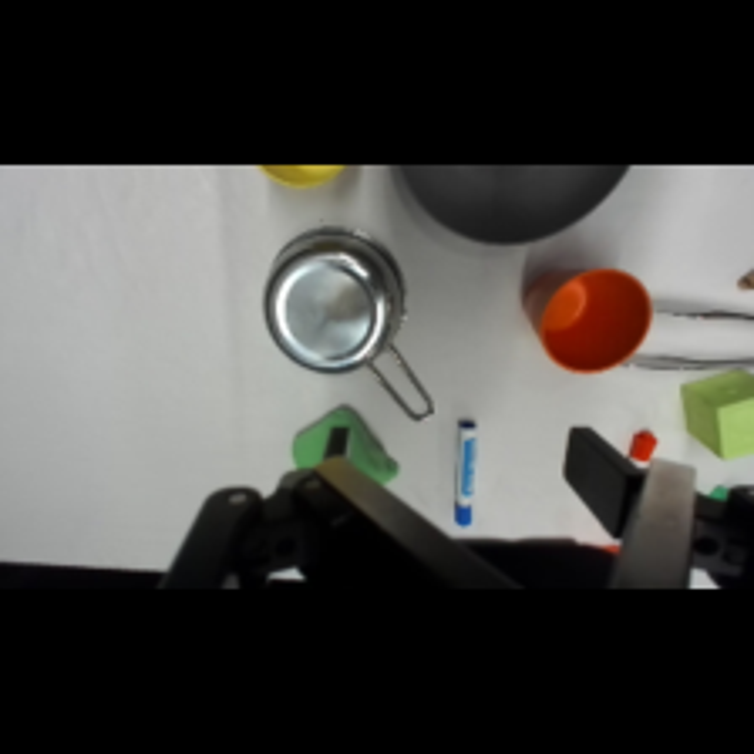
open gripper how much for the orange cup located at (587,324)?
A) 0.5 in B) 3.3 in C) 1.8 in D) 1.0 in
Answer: B) 3.3 in
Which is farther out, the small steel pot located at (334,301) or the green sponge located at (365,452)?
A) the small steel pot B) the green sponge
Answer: B) the green sponge
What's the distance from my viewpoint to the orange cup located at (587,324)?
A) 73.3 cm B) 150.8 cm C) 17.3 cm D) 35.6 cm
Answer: D) 35.6 cm
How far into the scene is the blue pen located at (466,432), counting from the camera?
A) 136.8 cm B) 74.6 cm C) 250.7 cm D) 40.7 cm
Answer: D) 40.7 cm
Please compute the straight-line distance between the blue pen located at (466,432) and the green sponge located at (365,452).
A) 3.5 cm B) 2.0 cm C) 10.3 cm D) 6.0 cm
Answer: C) 10.3 cm
